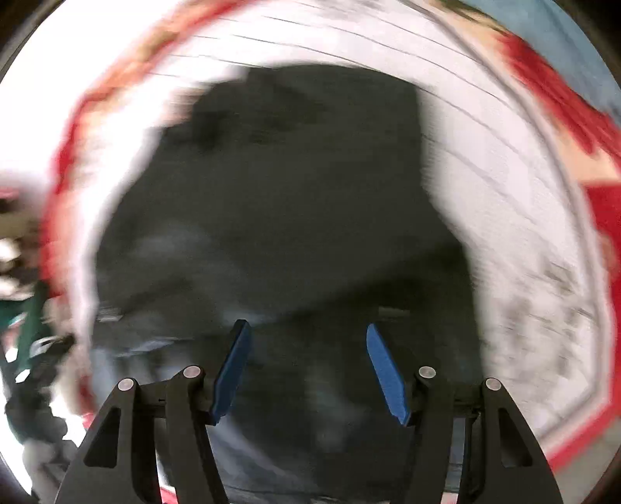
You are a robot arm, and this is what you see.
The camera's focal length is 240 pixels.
In this image, the depth of pixel (427, 435) is roughly 4.5 cm.
The real-world distance between pixel (427, 435) and pixel (425, 442) is approximately 0.3 cm.
The depth at pixel (425, 442) is 4.2 cm.
